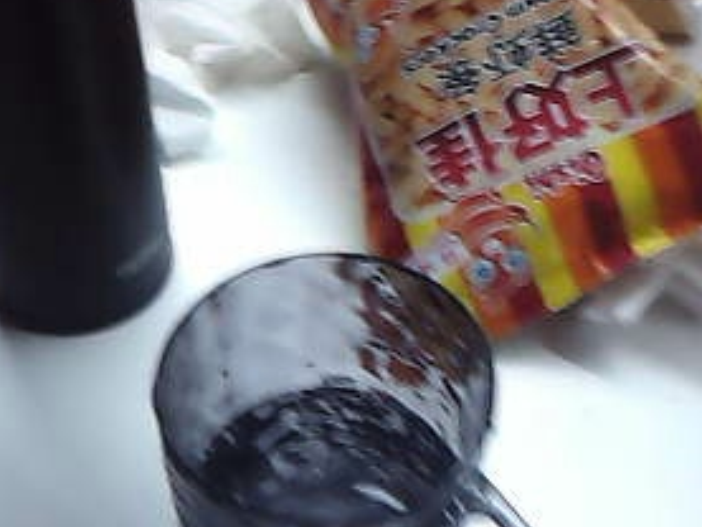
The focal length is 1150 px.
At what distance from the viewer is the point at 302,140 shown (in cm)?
44.9

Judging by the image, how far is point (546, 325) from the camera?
1.277ft

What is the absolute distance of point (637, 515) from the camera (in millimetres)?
341

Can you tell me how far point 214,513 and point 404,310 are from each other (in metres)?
0.072

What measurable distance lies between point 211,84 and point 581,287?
0.177 metres

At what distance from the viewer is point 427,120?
0.383m

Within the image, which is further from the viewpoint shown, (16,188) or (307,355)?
(16,188)

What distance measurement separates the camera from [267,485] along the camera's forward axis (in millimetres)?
322

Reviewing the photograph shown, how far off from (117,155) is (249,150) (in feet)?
0.358

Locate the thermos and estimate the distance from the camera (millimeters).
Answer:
(11, 21), 292 millimeters

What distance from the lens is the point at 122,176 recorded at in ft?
1.136

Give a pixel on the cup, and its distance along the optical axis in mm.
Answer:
(325,469), 323 mm

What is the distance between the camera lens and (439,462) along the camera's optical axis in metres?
0.303

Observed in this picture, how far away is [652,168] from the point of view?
36.5 centimetres

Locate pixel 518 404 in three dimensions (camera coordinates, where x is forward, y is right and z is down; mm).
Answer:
(367, 54, 45)

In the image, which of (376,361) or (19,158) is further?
(19,158)

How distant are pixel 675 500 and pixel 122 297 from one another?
0.610ft

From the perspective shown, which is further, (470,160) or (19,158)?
(470,160)

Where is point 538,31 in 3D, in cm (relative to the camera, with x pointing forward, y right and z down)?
(37.9, 6.1, -7.5)
